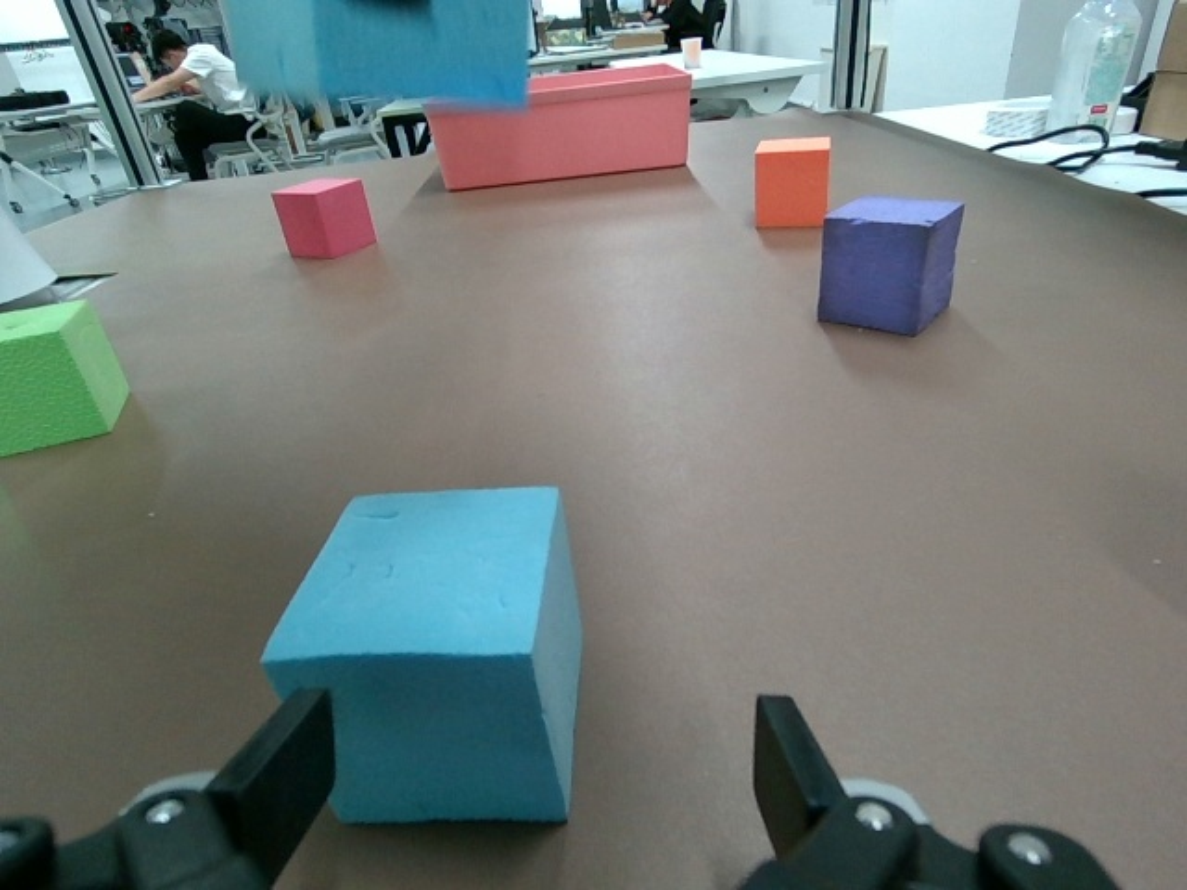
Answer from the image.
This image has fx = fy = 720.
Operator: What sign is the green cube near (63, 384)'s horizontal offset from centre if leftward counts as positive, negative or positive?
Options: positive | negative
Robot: positive
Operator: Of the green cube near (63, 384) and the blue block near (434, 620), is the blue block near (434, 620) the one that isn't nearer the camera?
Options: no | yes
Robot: no
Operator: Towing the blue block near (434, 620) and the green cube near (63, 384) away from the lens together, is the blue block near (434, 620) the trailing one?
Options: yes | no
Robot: yes
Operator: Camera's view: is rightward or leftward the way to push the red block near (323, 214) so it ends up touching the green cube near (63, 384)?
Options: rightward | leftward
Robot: leftward
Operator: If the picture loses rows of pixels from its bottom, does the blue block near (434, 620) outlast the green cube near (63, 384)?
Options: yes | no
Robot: no
